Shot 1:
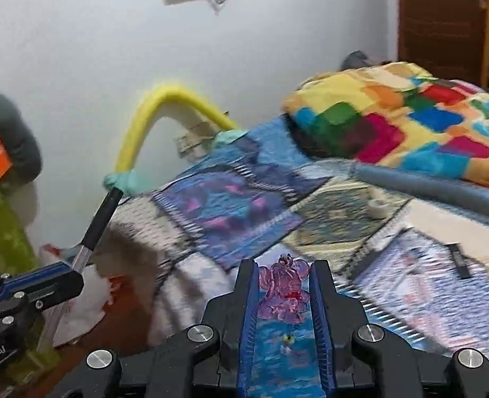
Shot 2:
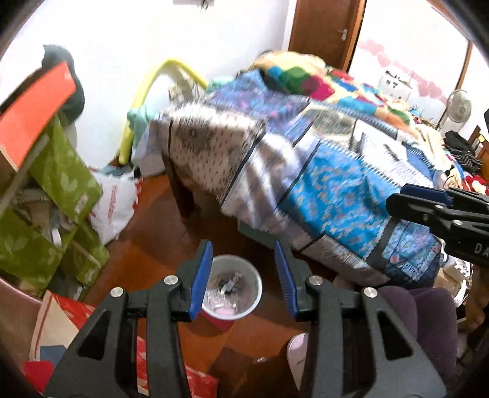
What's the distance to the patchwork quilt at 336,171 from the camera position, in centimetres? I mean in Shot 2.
36.0cm
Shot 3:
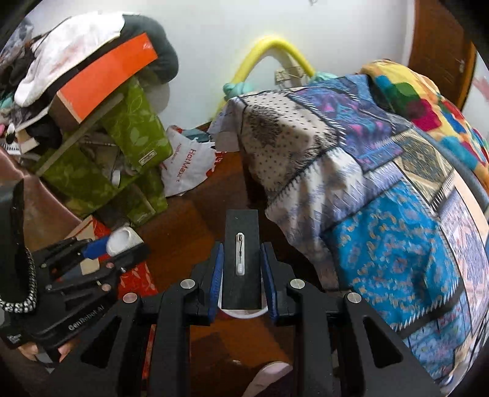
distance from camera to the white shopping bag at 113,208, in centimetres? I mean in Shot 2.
62.8cm
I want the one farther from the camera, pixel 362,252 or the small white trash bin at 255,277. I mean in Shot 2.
The small white trash bin at 255,277
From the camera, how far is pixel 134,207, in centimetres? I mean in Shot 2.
76.6cm
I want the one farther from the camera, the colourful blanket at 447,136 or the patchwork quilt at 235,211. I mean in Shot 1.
The colourful blanket
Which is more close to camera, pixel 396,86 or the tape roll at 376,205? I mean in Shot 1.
The tape roll at 376,205
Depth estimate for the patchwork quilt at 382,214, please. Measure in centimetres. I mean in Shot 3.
23.6cm
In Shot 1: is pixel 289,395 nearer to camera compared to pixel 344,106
Yes
